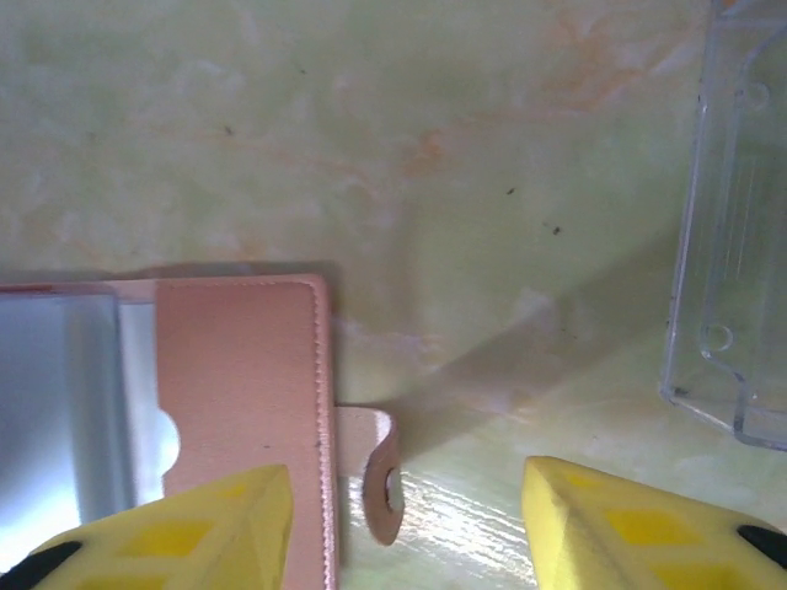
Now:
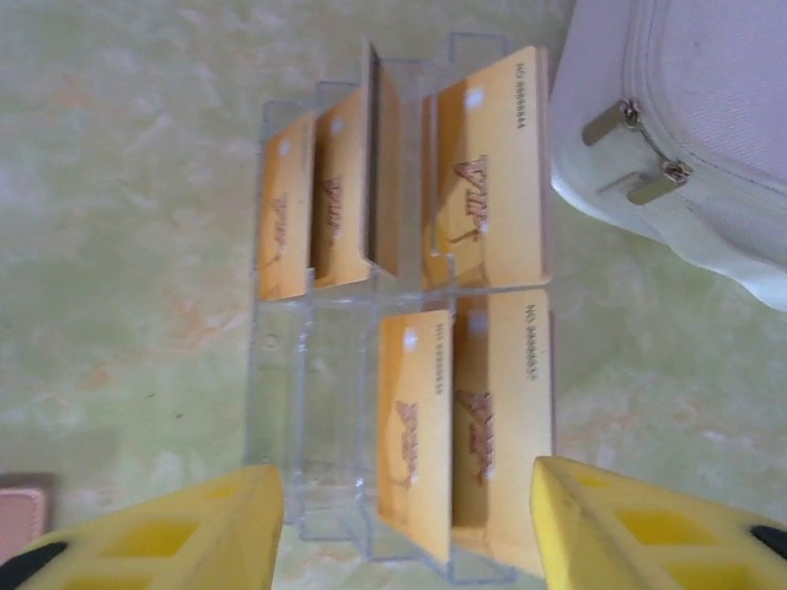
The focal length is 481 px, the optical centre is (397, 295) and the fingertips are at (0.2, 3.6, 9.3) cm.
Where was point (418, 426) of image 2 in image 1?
out of view
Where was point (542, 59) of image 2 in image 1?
out of view
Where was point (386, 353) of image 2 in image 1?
out of view
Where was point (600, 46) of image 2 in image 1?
out of view
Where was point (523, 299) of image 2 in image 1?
out of view
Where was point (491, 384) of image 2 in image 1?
out of view
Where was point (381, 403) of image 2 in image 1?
out of view
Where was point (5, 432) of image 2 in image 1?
[295, 231]
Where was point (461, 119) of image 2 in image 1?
out of view
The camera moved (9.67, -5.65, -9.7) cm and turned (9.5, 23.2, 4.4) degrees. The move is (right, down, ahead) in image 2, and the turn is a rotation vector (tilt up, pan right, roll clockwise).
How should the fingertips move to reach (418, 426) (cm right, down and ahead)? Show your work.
Match in image 1: out of view, so can't triangulate
Depth: about 18.2 cm
Right of the camera = (x - centre x) * depth / focal length = (418 - 397) * 18.2 / 481 = 0.8 cm
Down from the camera = (y - centre y) * depth / focal length = (426 - 295) * 18.2 / 481 = 5.0 cm
Offset = (right, down, depth) - fingertips = (0.8, 5.0, 18.2) - (0.2, 3.6, 9.3) = (0.6, 1.4, 8.9) cm
If I closed now, would that point be between the fingertips? no
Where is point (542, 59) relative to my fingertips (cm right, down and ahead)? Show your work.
Match in image 1: out of view, so can't triangulate
Depth: about 17.2 cm
Right of the camera: about 5.3 cm
Down from the camera: about -8.6 cm
Offset = (right, down, depth) - fingertips = (5.3, -8.6, 17.2) - (0.2, 3.6, 9.3) = (5.1, -12.2, 7.9) cm
If I closed now, would that point be between the fingertips? no
